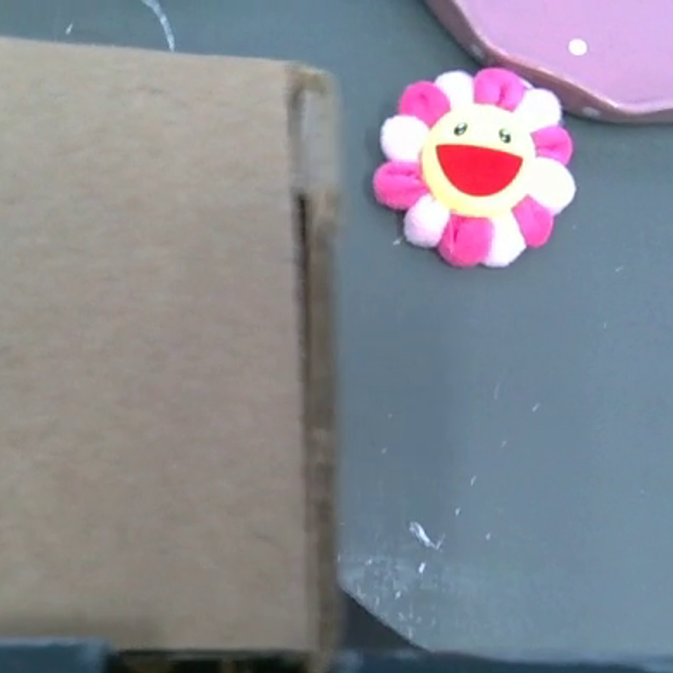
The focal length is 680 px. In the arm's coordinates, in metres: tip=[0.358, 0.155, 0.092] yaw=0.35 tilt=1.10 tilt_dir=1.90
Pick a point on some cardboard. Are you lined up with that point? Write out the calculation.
Cardboard: pixel (25, 335)
Spot straight below the gripper: (247, 511)
Gap right in the image ≈ -0.024 m
Gap up in the image ≈ 0.008 m
Image right, in the arm's axes = (cos(yaw), sin(yaw)) = (cos(0.35), sin(0.35)) = (0.939, 0.343)
Image up, in the arm's axes = (-sin(yaw), cos(yaw)) = (-0.343, 0.939)
Move = gap right * image right + gap up * image up = -0.024 * (0.939, 0.343) + 0.008 * (-0.343, 0.939) = (-0.025, -0.001) m
New position = tip + move = (0.358, 0.155) + (-0.025, -0.001) = (0.333, 0.154) m
Length of the move = sqrt((-0.025)^2 + (-0.001)^2) = 0.025 m
Lined up (within 0.02 m)? 0.025 >= 0.02, so no
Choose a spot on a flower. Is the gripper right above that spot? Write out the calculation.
Flower: pixel (477, 147)
Spot straight below the gripper: (247, 511)
Gap right in the image ≈ 0.080 m
Gap up in the image ≈ 0.131 m
Image right, in the arm's axes = (cos(yaw), sin(yaw)) = (cos(0.35), sin(0.35)) = (0.939, 0.343)
Image up, in the arm's axes = (-sin(yaw), cos(yaw)) = (-0.343, 0.939)
Move = gap right * image right + gap up * image up = 0.080 * (0.939, 0.343) + 0.131 * (-0.343, 0.939) = (0.030, 0.150) m
New position = tip + move = (0.358, 0.155) + (0.030, 0.150) = (0.388, 0.305) m
Length of the move = sqrt(0.030^2 + 0.150^2) = 0.153 m
Lined up (within 0.02 m)? 0.153 >= 0.02, so no
